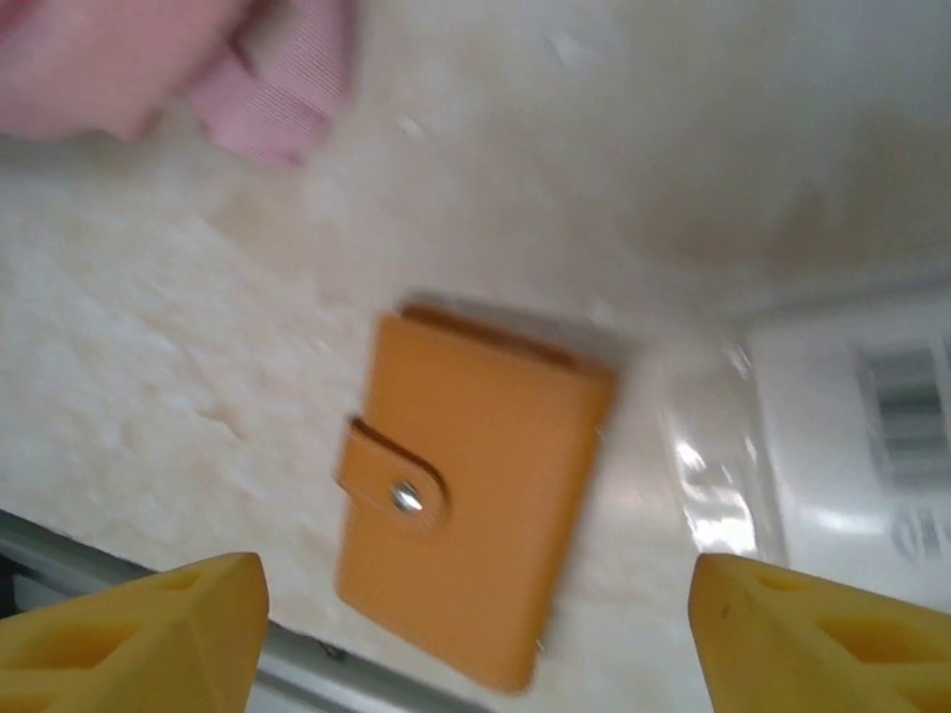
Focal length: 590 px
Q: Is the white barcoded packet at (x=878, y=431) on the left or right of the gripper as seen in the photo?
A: right
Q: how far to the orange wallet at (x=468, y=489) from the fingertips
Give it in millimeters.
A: 79
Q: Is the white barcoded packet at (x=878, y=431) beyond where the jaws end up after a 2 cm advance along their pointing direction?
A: Yes.
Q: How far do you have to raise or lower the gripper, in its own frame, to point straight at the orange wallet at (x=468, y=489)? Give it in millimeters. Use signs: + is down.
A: 36
